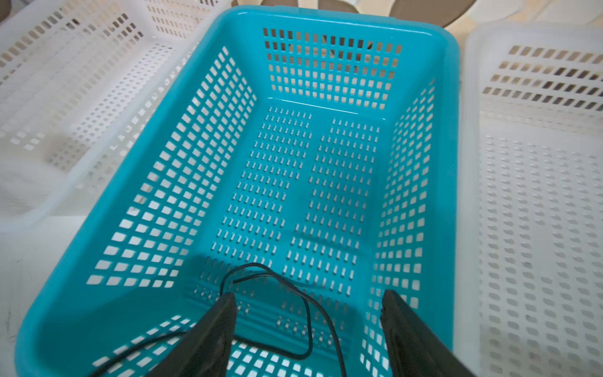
[request] From the camera, how far is the teal basket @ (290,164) in cm?
[reply] The range from the camera to the teal basket is 28.5 centimeters.
[request] Check whether the teal basket lies right of the TCP. (yes/no)
[reply] no
